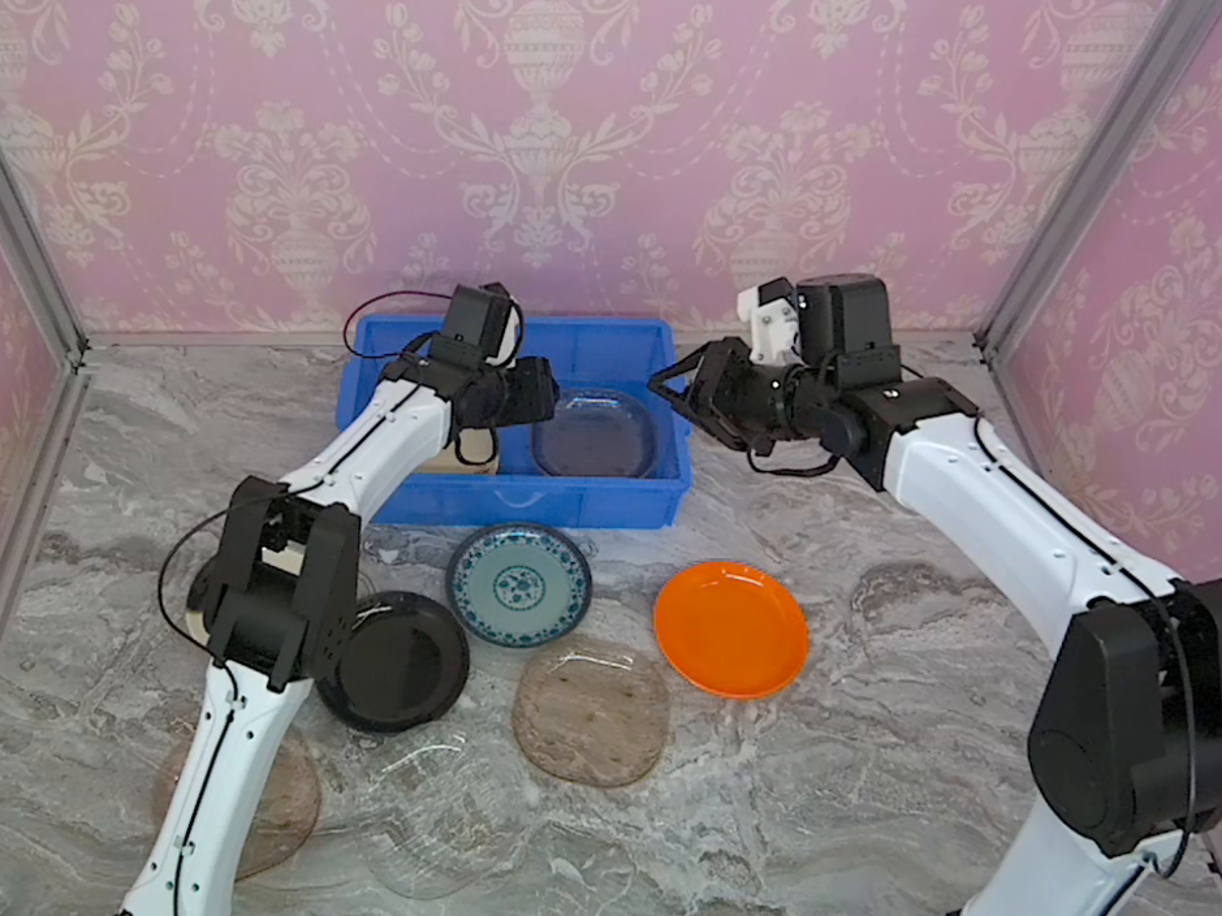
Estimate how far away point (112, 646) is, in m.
0.972
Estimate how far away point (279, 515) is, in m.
0.696
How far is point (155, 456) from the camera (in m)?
1.129
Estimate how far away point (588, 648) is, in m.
0.958
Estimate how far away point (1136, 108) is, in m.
0.980
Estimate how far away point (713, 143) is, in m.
1.053
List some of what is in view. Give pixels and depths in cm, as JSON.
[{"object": "black round plate", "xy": [379, 672], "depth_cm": 94.6}]
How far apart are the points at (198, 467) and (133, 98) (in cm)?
40.6
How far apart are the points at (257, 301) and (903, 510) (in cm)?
81.2
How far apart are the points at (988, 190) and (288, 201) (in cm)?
80.0
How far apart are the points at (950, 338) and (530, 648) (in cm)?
72.7
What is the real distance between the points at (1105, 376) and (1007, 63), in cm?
36.1
